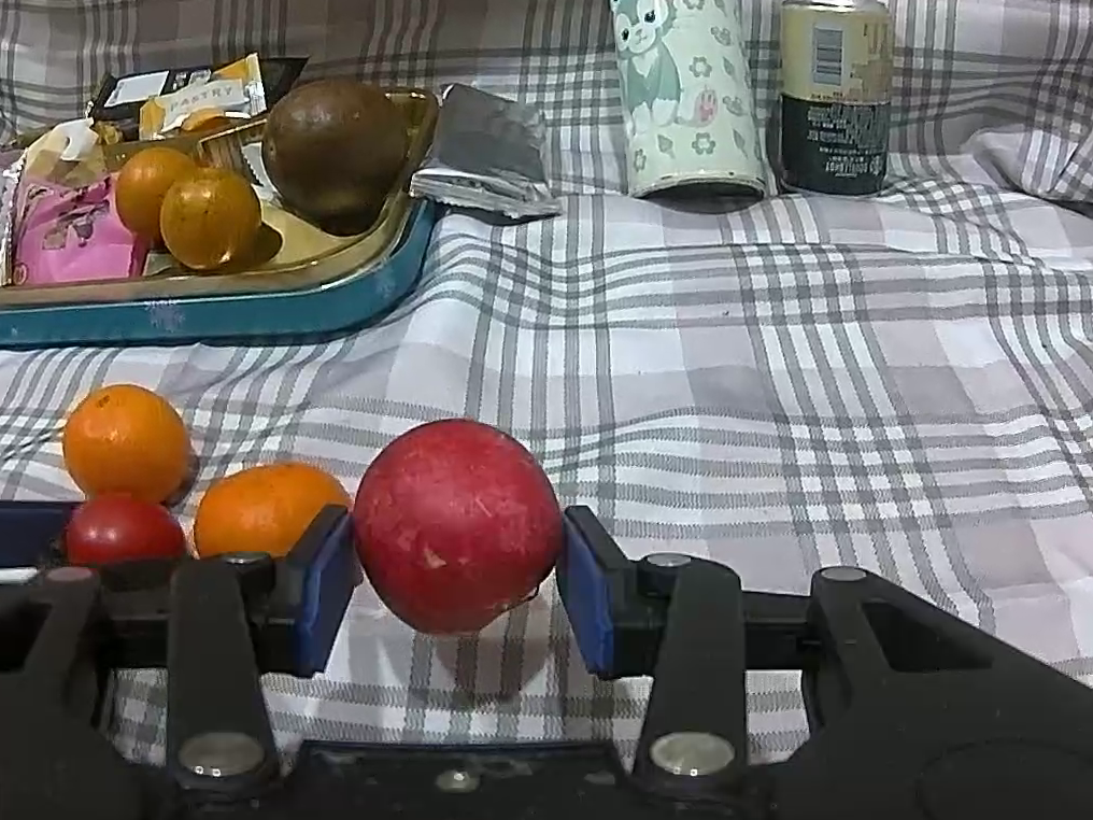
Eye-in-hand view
measured distance the silver packet at (485, 153) to the tray at (307, 279) (cm) ... 12
grip width for the bigger red fruit at (455, 517) (cm) ... 4
proximity winner the tray at (307, 279) vs the silver packet ... tray
